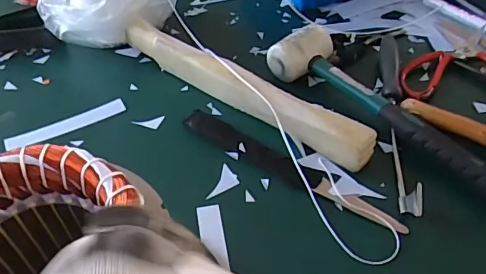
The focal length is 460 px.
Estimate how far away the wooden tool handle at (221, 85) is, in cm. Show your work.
Edge pixels: (127, 32), (372, 155)
Real size ≈ 30.2 cm
Size in pixels = sqrt((372 - 127)^2 + (155 - 32)^2) = 274 px
Distance from the camera = focal length * real size / size in pixels = 460 * 30.2 / 274 = 50.7 cm
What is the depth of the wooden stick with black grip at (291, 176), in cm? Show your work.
Edge pixels: (188, 116), (407, 233)
Real size ≈ 24.0 cm
Size in pixels = sqrt((407 - 188)^2 + (233 - 116)^2) = 248 px
Distance from the camera = focal length * real size / size in pixels = 460 * 24.0 / 248 = 44.5 cm
